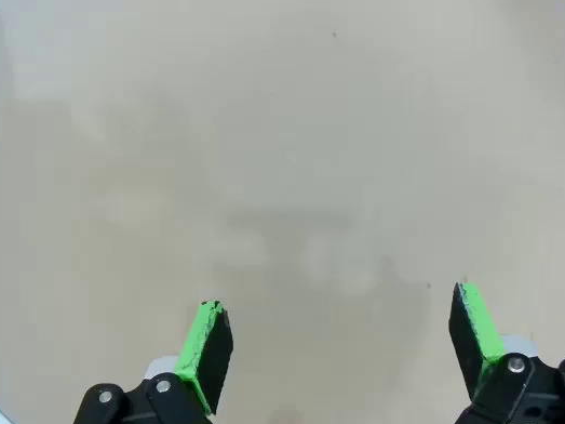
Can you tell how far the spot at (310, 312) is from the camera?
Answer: 242 mm
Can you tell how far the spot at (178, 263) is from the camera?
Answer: 242 mm
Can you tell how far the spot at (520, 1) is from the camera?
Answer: 267 mm
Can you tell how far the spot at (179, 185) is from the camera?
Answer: 246 mm
